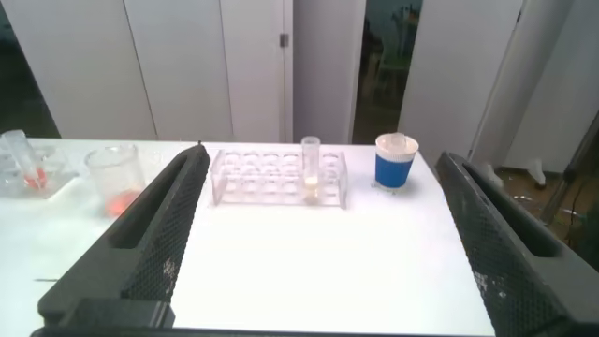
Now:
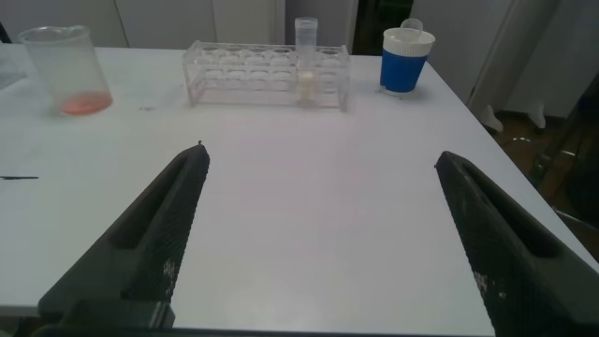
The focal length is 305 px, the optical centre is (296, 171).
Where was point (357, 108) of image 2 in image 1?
[356, 205]
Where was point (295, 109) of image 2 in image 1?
[302, 208]
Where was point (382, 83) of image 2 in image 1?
[377, 179]
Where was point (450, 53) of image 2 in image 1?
[446, 118]
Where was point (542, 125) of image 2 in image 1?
[542, 181]
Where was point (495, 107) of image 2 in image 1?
[494, 165]
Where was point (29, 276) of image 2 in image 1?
out of view
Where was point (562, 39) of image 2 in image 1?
[550, 103]
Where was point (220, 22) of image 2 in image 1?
[235, 97]
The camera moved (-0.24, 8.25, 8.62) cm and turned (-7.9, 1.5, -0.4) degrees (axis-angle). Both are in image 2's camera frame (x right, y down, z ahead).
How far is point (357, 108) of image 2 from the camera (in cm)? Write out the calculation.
In image 1: (356, 205)
Lens distortion: small
Without the rotation = (356, 205) rotated by (7.9, -1.5, 0.4) degrees = (347, 163)
Shift in y = 163 − 108 = 55 px
Pixels from centre = 163 − 171 = -8 px
Depth = (focal length × move down − pixels from centre × move ahead) ÷ shift = (305 × 8.25 − (-8) × 8.62) ÷ 55 = (2516.25 − (-68.96)) ÷ 55 = 2585.21 ÷ 55 = 47.0 cm
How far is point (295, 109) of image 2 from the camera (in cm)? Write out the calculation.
In image 1: (302, 208)
Lens distortion: small
Without the rotation = (302, 208) rotated by (7.9, -1.5, 0.4) degrees = (294, 166)
Shift in y = 166 − 109 = 57 px
Pixels from centre = 166 − 171 = -5 px
Depth = (focal length × move down − pixels from centre × move ahead) ÷ shift = (305 × 8.25 − (-5) × 8.62) ÷ 57 = (2516.25 − (-43.1)) ÷ 57 = 2559.35 ÷ 57 = 44.9 cm
